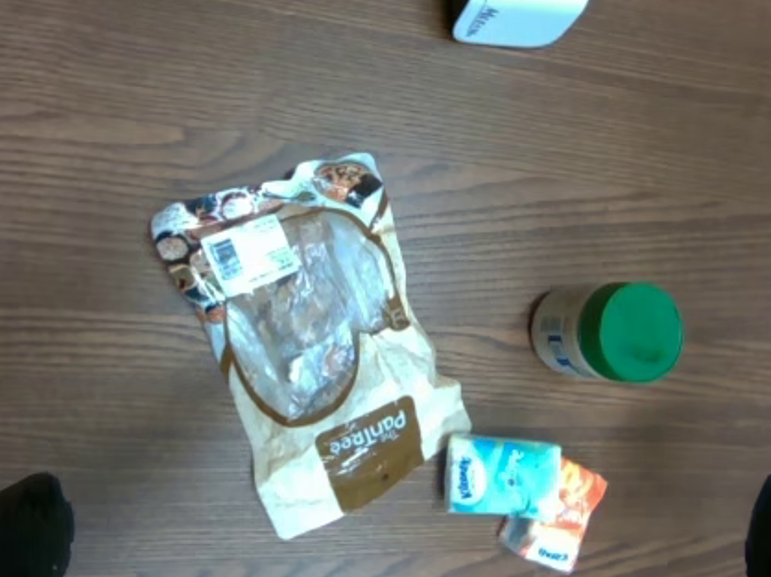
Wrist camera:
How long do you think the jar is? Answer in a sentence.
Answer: In real life, the jar is about 9.9 cm long.
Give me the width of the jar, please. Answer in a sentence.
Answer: The jar measures 6.0 cm across.
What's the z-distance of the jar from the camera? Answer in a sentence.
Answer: From the viewpoint of this photo, the jar is 37.4 cm away.
